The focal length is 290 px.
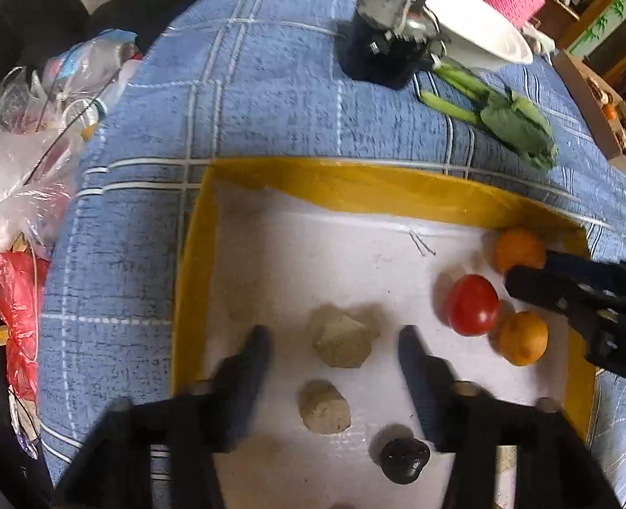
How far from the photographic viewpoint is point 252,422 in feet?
0.383

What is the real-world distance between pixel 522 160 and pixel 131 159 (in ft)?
0.817

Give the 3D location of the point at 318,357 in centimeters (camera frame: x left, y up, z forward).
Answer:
(-0.2, -4.8, 12.9)

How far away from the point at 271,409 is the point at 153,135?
0.158 m

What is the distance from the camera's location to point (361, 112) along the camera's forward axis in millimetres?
155

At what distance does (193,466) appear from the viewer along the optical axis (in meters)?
0.048

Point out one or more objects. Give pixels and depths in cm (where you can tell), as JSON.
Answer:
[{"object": "white bowl", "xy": [467, 27], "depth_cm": 19.3}, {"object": "green leafy vegetable", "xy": [519, 126], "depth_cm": 16.5}, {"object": "smaller orange", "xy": [524, 338], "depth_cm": 12.0}, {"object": "black fruit", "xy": [404, 454], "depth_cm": 10.8}, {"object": "tomato", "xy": [472, 305], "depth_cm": 12.2}, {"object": "cardboard box", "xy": [609, 121]}]

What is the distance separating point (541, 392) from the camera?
5.45 inches

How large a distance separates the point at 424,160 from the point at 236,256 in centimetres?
12.1

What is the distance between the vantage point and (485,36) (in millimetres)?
189

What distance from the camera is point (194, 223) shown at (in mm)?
97

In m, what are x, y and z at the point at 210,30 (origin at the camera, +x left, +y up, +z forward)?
(0.084, 0.173, 0.165)

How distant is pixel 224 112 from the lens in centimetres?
14.6

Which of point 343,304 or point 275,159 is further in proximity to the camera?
point 343,304

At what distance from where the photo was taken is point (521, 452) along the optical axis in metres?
0.049

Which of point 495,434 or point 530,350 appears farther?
point 530,350
